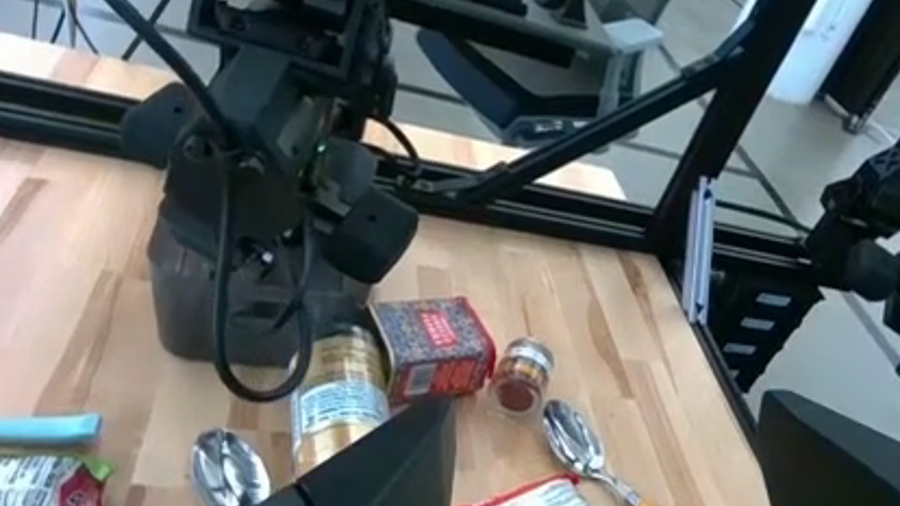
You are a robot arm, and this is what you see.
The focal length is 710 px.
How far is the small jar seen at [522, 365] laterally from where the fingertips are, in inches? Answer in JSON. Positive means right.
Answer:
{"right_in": -1.1}
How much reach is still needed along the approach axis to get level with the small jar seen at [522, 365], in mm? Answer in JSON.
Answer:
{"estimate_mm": 375}
